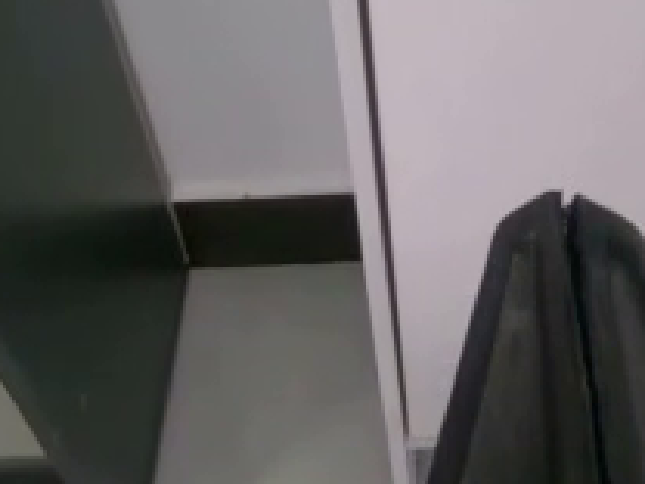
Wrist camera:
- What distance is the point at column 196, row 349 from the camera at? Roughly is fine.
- About 77 cm
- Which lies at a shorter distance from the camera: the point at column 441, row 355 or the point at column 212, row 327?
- The point at column 441, row 355
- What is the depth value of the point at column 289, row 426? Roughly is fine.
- About 71 cm
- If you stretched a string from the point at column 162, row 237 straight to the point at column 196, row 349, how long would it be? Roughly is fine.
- About 9 cm
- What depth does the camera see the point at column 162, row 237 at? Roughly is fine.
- About 76 cm
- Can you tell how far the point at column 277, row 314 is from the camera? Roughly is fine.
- About 78 cm
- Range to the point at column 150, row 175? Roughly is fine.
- About 74 cm
